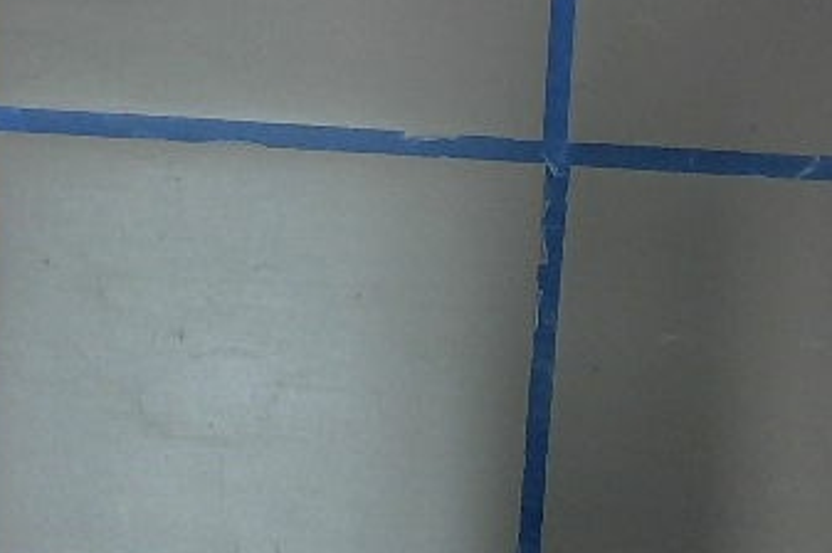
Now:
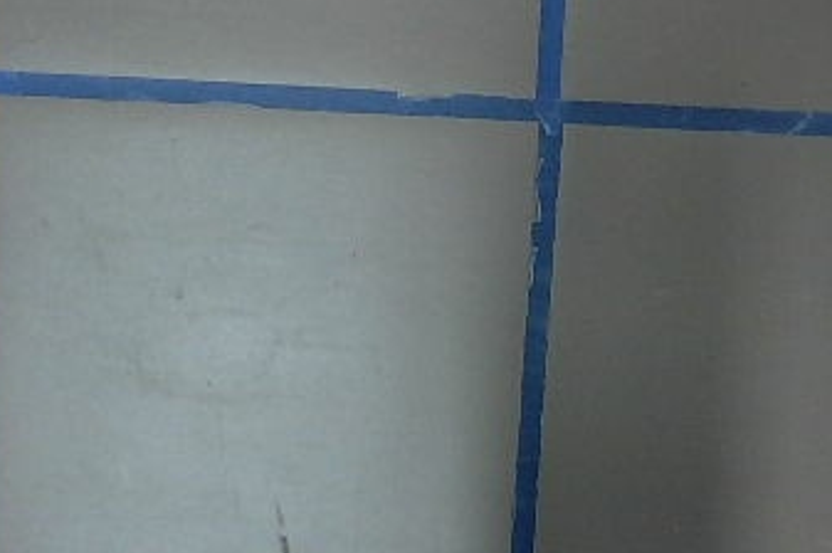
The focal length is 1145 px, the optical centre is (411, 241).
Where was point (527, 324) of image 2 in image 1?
[531, 368]
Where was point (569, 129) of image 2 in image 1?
[576, 171]
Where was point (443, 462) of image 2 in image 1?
[445, 507]
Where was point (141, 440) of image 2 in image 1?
[141, 482]
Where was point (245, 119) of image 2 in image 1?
[250, 159]
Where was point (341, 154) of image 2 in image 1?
[346, 195]
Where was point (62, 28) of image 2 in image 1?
[67, 66]
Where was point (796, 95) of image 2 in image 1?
[803, 140]
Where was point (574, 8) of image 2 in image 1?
[581, 51]
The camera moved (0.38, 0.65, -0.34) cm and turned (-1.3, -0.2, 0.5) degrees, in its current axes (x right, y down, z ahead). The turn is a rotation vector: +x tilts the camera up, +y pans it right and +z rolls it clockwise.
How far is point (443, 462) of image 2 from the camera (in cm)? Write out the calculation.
Match in image 1: (445, 507)
Lens distortion: small
Without the rotation = (445, 507) rotated by (1.3, 0.2, -0.5) degrees = (451, 479)
Parallax in y = 479 − 462 = 17 px
Pixels from centre = 479 − 241 = 238 px
Depth = (focal length × move down − pixels from centre × move ahead) ÷ parallax = (1145 × 0.65 − 238 × (-0.34)) ÷ 17 = (744.25 − (-80.92)) ÷ 17 = 825.17 ÷ 17 = 48.5 cm
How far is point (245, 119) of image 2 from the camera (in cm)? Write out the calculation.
Match in image 1: (250, 159)
Lens distortion: small
Without the rotation = (250, 159) rotated by (1.3, 0.2, -0.5) degrees = (253, 134)
Parallax in y = 134 − 119 = 15 px
Pixels from centre = 134 − 241 = -107 px
Depth = (focal length × move down − pixels from centre × move ahead) ÷ parallax = (1145 × 0.65 − (-107) × (-0.34)) ÷ 15 = (744.25 − 36.38) ÷ 15 = 707.87 ÷ 15 = 47.2 cm
